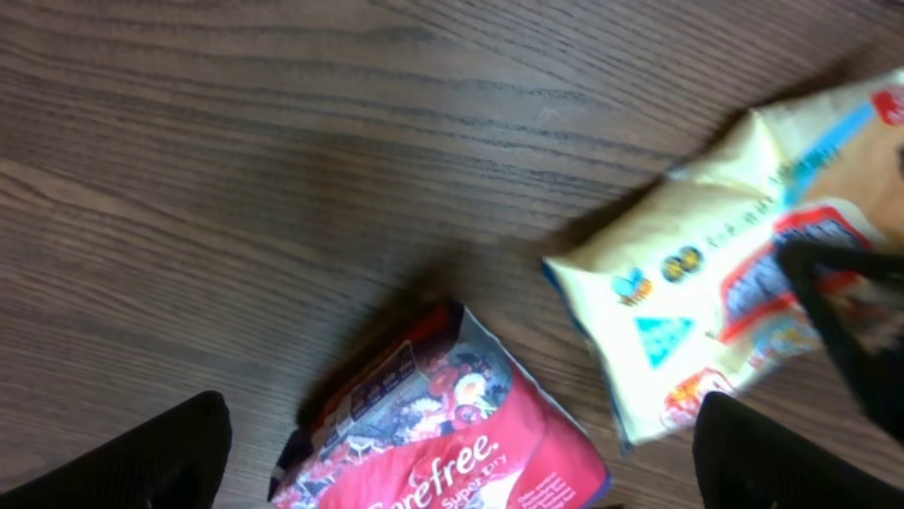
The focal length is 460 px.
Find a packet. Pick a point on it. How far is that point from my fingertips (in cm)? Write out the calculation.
Where the fingertips would meet: pixel (448, 418), depth ≈ 9.5 cm
Packet: pixel (692, 320), depth ≈ 22.4 cm
Forward = object depth − fingertip depth = 22.4 − 9.5 = 12.9 cm
Right of the fingertips ≈ 11.8 cm
Down from the fingertips ≈ -0.2 cm
Distance = √(forward² + right² + down²) = √(12.9² + 11.8² + (-0.2)²) = 17.5 cm
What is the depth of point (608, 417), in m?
0.28
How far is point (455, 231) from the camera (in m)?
0.24
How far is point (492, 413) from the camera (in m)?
0.20
